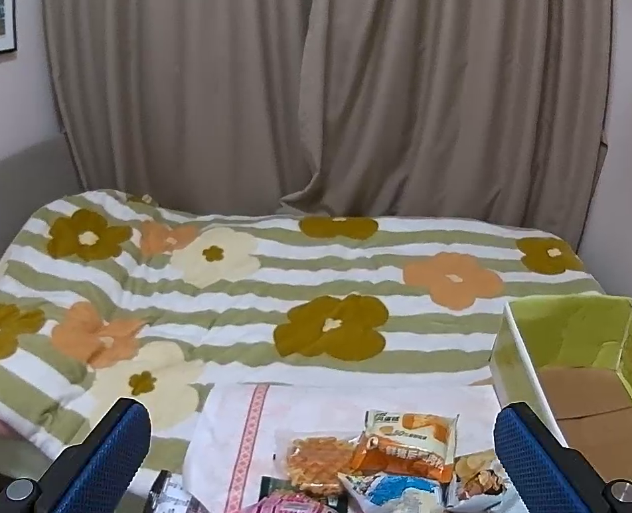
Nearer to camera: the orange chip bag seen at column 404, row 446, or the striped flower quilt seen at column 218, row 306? The orange chip bag is nearer.
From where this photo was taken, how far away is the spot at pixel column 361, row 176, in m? It's about 1.519 m away.
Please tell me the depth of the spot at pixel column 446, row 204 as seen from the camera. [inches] The camera is 61.9 in from the spot at pixel column 446, row 204.
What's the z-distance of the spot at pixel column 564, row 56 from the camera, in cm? Somewhere near 118.6 cm.
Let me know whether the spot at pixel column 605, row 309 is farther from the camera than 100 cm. No.
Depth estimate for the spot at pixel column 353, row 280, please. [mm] It's roughly 1152 mm from the lens.
